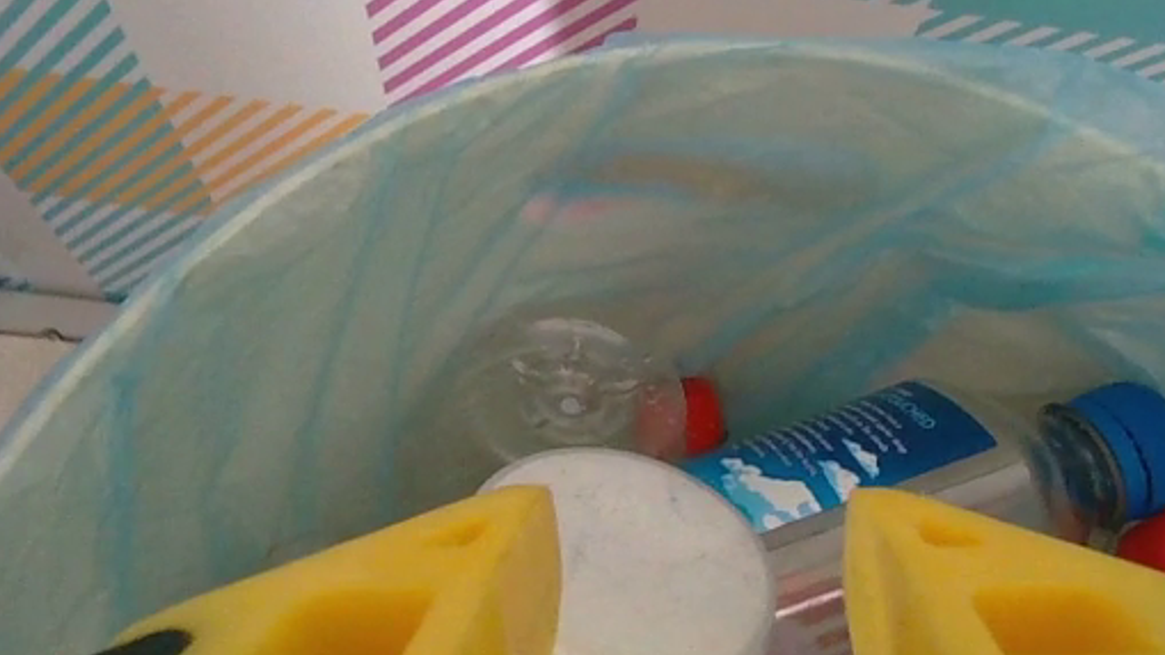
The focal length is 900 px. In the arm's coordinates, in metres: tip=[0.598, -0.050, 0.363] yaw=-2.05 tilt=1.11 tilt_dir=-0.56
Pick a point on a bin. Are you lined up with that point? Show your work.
Bin: at (889, 81)
Going straight down, the gripper lands at: (648, 637)
Offset right in the picture: about 0.048 m
Offset up in the picture: about 0.106 m
Picture right, in the arm's axes = (cos(yaw), sin(yaw)) = (cos(-2.05), sin(-2.05)) = (-0.461, -0.887)
Picture up, in the arm's axes = (-sin(yaw), cos(yaw)) = (0.887, -0.461)
Move = offset right * picture right + offset up * picture up = 0.048 * (-0.461, -0.887) + 0.106 * (0.887, -0.461) = (0.072, -0.091) m
Target = tip + move = (0.598, -0.050) + (0.072, -0.091) = (0.670, -0.141) m
Length of the move = sqrt(0.072^2 + (-0.091)^2) = 0.116 m
Lined up (within 0.02 m)? 0.116 >= 0.02, so no
